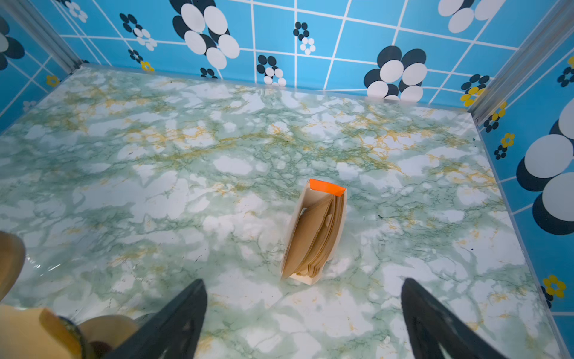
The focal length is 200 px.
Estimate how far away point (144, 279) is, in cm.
31.7
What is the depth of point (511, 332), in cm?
28.8
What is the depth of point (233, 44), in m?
0.520
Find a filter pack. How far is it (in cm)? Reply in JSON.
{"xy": [316, 229], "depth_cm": 27.2}
